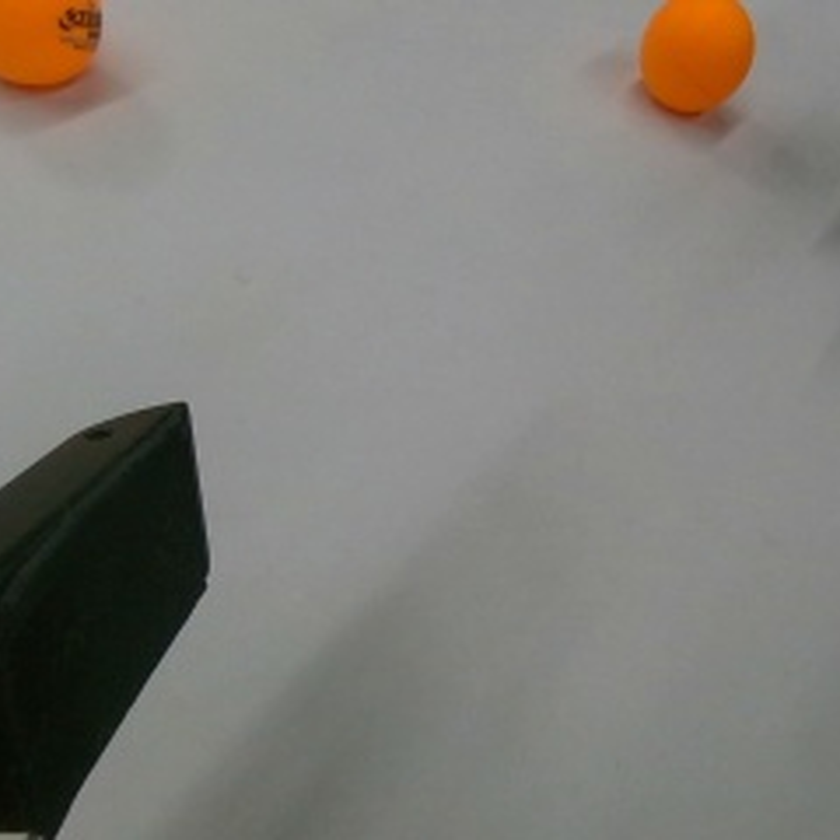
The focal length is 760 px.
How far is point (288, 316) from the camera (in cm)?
19.2
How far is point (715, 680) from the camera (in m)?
0.16
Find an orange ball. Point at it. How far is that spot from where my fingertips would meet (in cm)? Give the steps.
Where the fingertips would meet: pixel (557, 433), depth ≈ 11.2 cm
Orange ball: pixel (684, 78), depth ≈ 26.3 cm
Forward = object depth - fingertip depth = 26.3 - 11.2 = 15.1 cm
Right of the fingertips ≈ 5.8 cm
Down from the fingertips ≈ -12.1 cm
Total distance = sqrt(forward^2 + right^2 + down^2) = sqrt(15.1^2 + 5.8^2 + (-12.1)^2) = 20.2 cm
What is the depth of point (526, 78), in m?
0.28
